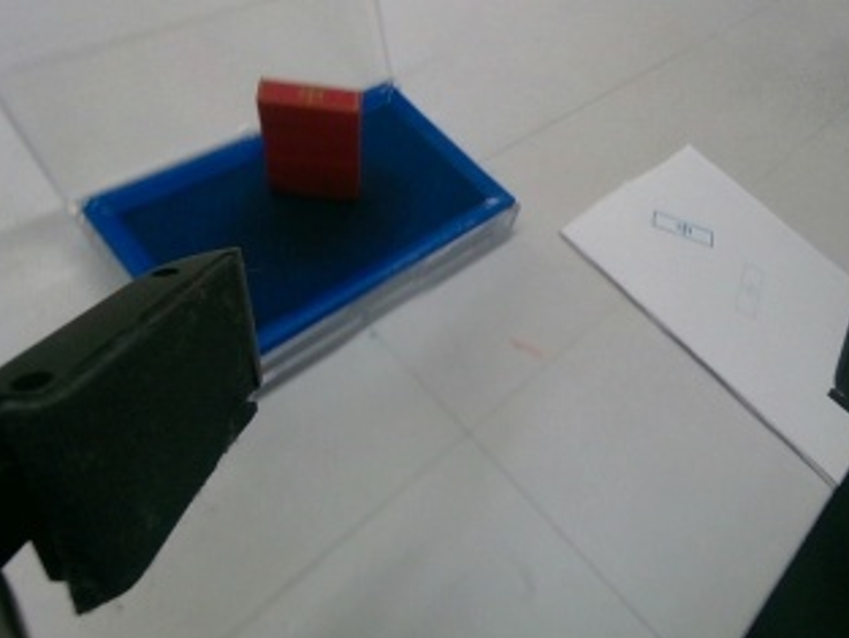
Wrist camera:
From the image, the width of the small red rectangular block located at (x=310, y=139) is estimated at 3.2 cm.
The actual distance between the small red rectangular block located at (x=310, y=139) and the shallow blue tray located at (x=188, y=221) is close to 5.3 cm.
